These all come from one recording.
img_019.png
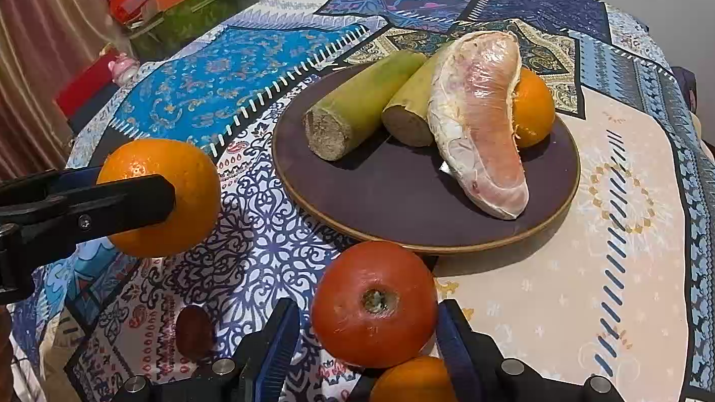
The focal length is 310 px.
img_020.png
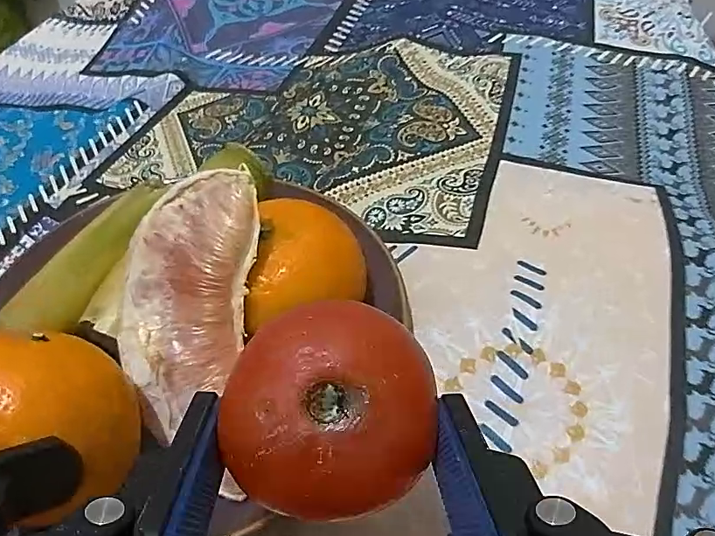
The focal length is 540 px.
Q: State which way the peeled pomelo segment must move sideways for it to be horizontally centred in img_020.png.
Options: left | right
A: right
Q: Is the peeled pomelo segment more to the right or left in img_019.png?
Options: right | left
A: right
